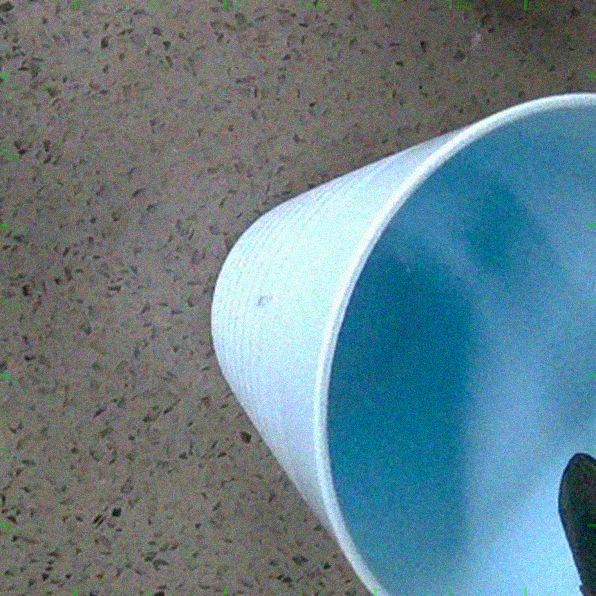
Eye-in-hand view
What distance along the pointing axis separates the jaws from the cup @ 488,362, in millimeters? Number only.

52

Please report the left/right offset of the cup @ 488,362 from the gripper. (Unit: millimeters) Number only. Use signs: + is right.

53

